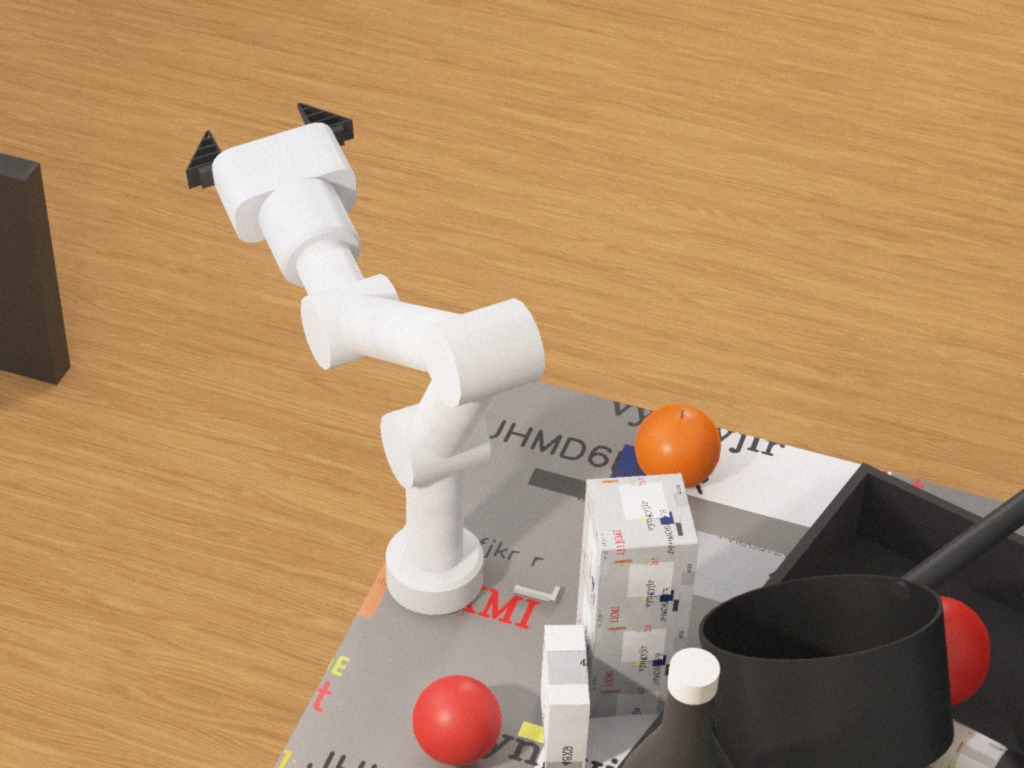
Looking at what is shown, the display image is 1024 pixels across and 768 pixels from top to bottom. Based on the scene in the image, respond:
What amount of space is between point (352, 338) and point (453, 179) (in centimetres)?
172.6

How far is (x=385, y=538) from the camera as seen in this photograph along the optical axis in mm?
2777

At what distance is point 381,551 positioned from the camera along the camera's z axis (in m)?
2.760

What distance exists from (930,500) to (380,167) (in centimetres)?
177.4

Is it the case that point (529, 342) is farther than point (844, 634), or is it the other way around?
point (844, 634)

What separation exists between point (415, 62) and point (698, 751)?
238.3 cm

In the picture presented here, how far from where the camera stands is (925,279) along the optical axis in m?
3.192

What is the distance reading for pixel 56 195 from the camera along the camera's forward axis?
3282 millimetres

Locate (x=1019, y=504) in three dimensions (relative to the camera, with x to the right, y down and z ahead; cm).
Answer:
(37.9, 9.0, 160.5)

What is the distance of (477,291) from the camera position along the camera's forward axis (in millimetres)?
3144

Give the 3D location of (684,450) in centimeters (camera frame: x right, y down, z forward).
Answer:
(14.3, 5.5, 178.3)

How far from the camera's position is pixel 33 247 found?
9.188 ft

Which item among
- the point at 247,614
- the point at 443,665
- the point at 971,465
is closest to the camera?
the point at 443,665

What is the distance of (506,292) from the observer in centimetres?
314.4

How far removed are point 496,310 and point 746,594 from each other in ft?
0.948

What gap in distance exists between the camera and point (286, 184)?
173.4 centimetres

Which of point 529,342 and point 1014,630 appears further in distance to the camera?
point 1014,630
